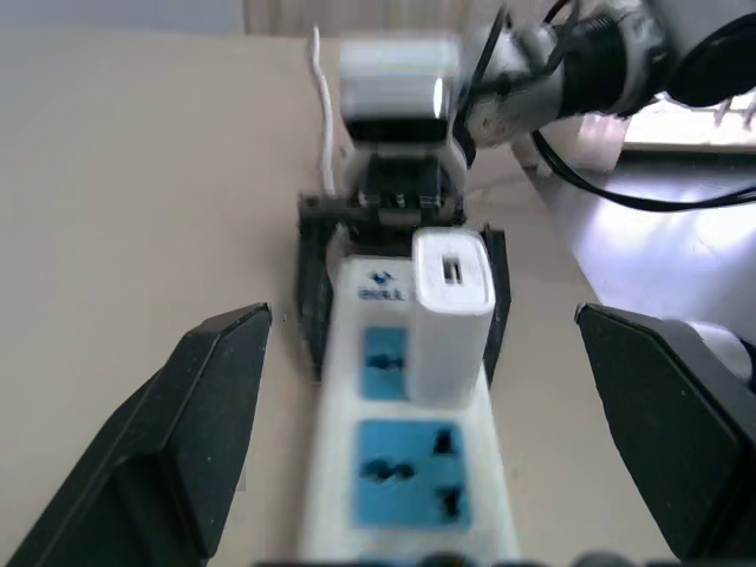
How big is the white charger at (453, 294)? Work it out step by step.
Real size ≈ 6.0 cm
Edge pixels: (448, 408), (456, 227)
Size in the image = √((456 − 448)² + (408 − 227)²) = 181 px
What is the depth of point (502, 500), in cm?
13.5
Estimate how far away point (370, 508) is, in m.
0.13
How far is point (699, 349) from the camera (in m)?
0.07
